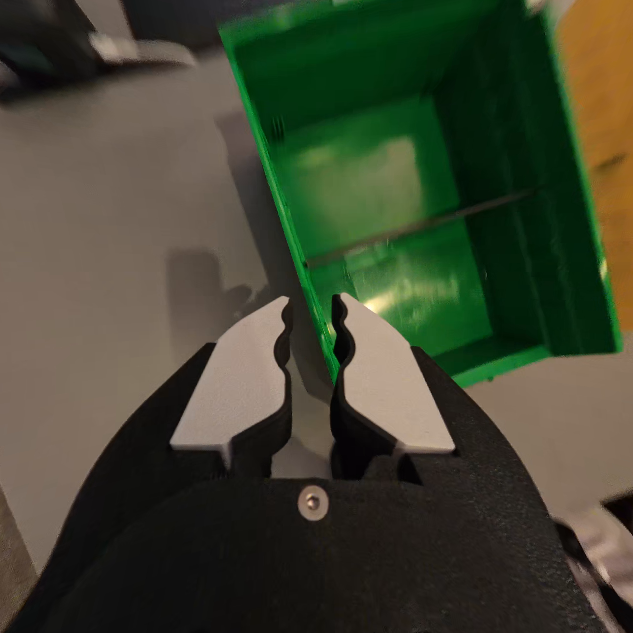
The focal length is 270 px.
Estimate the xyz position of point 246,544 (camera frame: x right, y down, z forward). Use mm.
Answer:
(-12, 38, 44)

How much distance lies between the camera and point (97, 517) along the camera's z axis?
5.0 cm

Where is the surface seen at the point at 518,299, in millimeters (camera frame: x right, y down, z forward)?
(200, -16, 263)

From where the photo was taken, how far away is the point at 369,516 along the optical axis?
0.156 ft

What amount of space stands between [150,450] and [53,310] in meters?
0.301

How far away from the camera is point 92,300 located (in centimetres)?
26.4

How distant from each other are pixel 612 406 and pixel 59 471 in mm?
615

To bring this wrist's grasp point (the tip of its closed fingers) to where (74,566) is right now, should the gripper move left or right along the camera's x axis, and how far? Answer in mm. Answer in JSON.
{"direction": "left", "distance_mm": 39}

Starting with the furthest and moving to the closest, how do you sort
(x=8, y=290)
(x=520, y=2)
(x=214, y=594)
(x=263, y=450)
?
(x=8, y=290) → (x=520, y=2) → (x=263, y=450) → (x=214, y=594)

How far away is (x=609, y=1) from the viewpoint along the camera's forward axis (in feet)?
0.655

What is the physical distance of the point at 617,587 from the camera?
0.307 meters

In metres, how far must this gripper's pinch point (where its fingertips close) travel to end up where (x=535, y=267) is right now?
0.221

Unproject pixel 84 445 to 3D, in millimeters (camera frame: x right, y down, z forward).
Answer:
(-238, 133, 273)

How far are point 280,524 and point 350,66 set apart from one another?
0.933 feet

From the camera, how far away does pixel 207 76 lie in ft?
0.836

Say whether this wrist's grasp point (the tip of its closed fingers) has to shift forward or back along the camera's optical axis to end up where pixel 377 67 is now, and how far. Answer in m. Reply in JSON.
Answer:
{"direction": "forward", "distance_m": 0.073}

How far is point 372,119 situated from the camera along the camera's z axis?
0.268m

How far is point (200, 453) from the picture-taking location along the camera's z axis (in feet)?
0.200

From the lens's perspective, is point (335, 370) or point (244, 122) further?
point (244, 122)

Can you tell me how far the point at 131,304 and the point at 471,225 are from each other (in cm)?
36.3

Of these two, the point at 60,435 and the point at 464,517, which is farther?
the point at 60,435

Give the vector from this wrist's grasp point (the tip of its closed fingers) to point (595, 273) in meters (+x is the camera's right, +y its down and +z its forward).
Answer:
(0.208, -0.023, 0.053)

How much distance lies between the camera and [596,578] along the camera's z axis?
0.310 m

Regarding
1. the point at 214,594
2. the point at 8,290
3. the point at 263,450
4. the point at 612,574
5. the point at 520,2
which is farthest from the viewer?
the point at 612,574

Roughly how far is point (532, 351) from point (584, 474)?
0.205 m

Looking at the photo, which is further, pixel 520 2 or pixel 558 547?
pixel 520 2

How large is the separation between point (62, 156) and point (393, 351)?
13.85 inches
